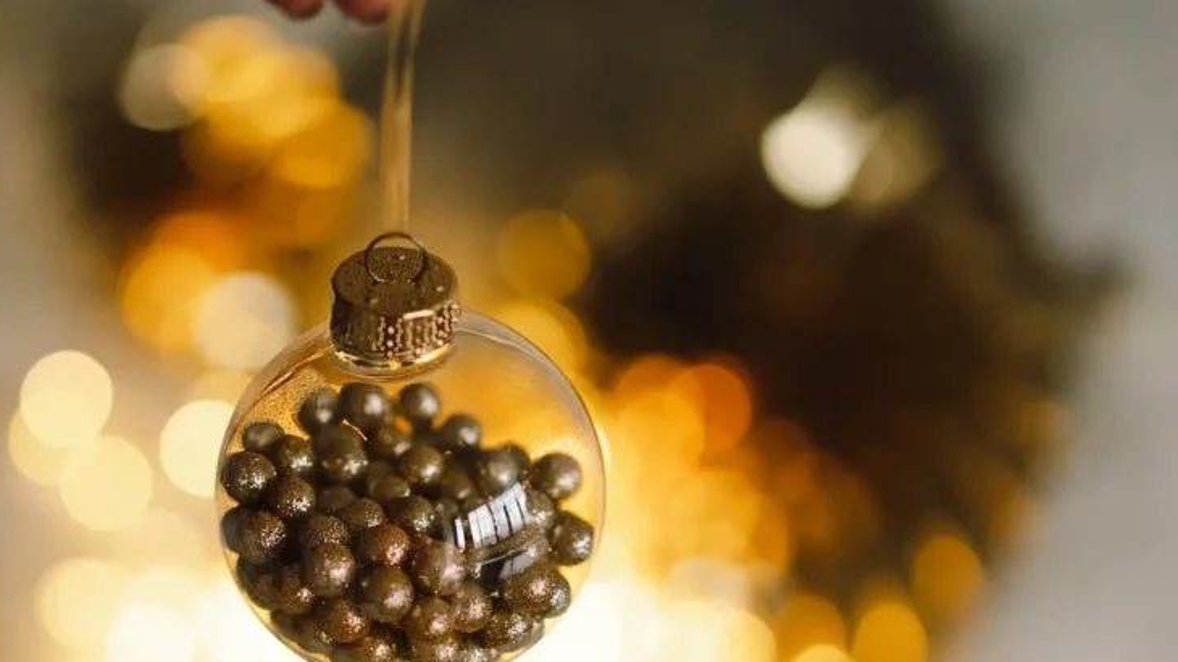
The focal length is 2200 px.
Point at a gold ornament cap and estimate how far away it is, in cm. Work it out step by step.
Pixel: (394, 304)
Edge pixels: (342, 354), (439, 259)
Size in pixels = sqrt((439 - 342)^2 + (354 - 259)^2) = 136 px
Physical size ≈ 2.1 cm
Distance = focal length * physical size / size in pixels = 2200 * 2.1 / 136 = 34.0 cm
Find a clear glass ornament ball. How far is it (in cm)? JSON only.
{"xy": [412, 493], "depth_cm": 34.6}
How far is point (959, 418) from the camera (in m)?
0.484
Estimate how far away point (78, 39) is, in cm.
50.6
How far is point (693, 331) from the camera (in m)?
0.501
